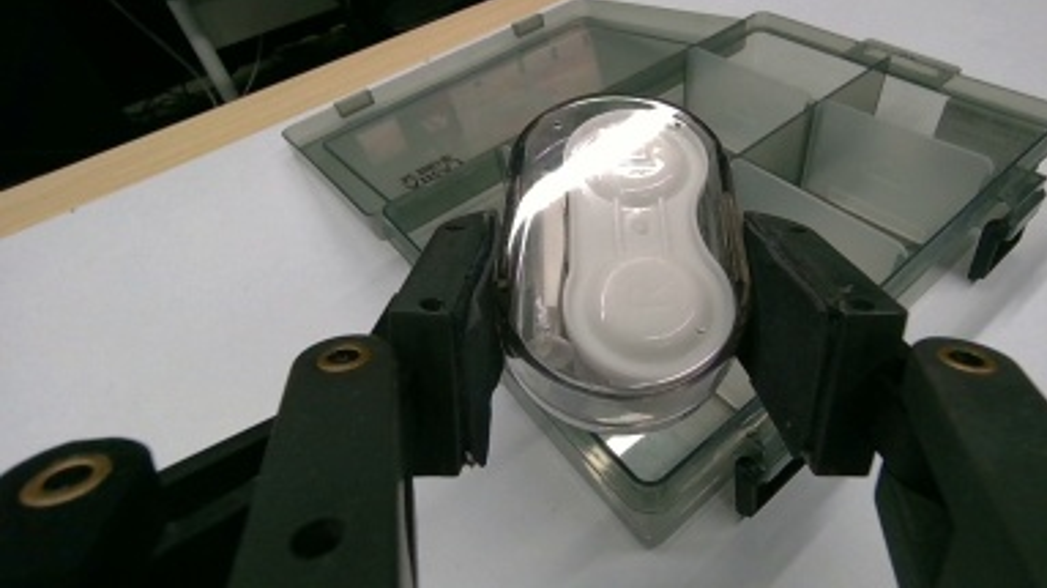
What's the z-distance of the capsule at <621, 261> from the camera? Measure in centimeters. roughly 8.7 cm
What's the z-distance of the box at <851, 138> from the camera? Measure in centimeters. roughly 20.9 cm
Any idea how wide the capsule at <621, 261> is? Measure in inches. roughly 1.5 in
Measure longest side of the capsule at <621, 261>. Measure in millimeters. roughly 56 mm
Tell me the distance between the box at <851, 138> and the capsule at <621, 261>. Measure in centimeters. roughly 15.7 cm
